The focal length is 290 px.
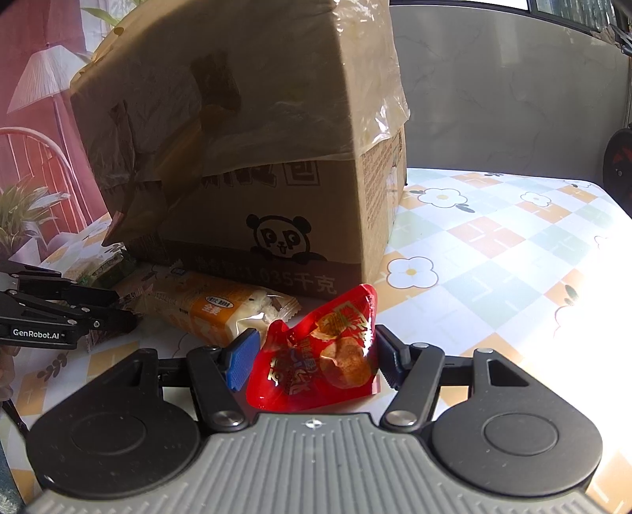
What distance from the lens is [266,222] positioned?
0.183m

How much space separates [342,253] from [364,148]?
6.3cm

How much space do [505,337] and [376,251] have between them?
0.106 metres

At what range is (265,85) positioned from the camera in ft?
0.416

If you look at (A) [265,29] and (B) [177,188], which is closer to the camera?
(A) [265,29]

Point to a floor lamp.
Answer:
(43, 75)

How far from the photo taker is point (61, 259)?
0.375 metres

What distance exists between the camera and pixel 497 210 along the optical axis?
267 millimetres

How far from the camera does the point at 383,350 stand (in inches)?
4.31

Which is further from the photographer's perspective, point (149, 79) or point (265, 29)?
point (149, 79)

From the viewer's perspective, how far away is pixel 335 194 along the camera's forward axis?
153 mm

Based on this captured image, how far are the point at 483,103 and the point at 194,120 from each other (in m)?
1.484

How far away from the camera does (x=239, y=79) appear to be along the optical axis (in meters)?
0.129

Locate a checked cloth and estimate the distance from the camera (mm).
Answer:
(493,237), 230 mm

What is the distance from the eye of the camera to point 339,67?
0.365ft

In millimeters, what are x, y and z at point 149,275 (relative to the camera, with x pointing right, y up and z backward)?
(-167, -14, -267)

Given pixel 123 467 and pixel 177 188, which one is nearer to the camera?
pixel 123 467

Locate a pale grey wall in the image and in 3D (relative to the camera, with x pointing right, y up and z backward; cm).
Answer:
(493, 99), at (86.6, 77.9, -107.0)

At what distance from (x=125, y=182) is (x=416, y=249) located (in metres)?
0.267

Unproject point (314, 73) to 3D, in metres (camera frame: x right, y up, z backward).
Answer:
(0.000, 0.086, -0.116)
